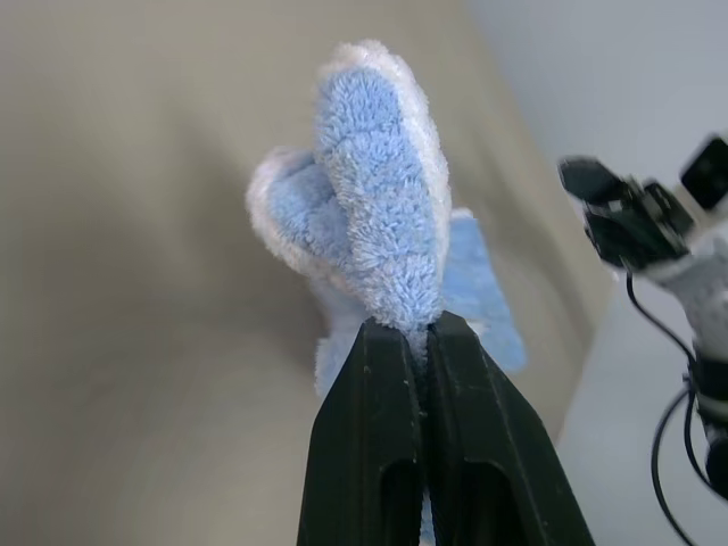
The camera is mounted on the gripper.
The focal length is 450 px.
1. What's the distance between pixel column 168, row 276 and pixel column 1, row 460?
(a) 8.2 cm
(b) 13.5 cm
a
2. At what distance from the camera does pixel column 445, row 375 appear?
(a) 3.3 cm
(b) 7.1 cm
b
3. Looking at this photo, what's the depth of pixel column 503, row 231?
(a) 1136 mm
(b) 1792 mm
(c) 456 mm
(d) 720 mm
c
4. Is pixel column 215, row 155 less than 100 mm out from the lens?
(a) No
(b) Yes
a
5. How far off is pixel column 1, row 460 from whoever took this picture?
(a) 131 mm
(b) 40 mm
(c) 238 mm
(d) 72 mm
a
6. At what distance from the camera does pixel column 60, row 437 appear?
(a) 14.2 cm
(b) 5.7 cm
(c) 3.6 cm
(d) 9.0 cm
a
